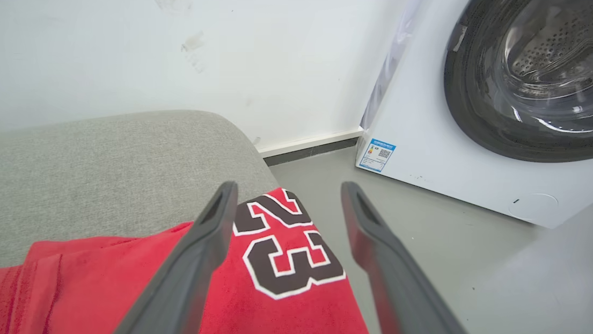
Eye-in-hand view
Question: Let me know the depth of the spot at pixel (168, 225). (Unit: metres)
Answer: It's 0.217 m away.

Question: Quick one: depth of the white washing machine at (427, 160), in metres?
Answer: It's 0.750 m away.

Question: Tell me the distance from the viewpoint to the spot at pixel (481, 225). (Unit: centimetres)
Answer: The depth is 77.2 cm.

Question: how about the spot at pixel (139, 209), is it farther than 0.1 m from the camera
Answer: yes

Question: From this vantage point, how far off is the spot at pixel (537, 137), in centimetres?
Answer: Approximately 59.2 cm.

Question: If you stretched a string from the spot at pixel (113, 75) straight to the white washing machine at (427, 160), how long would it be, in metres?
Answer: Somewhere around 0.772 m.

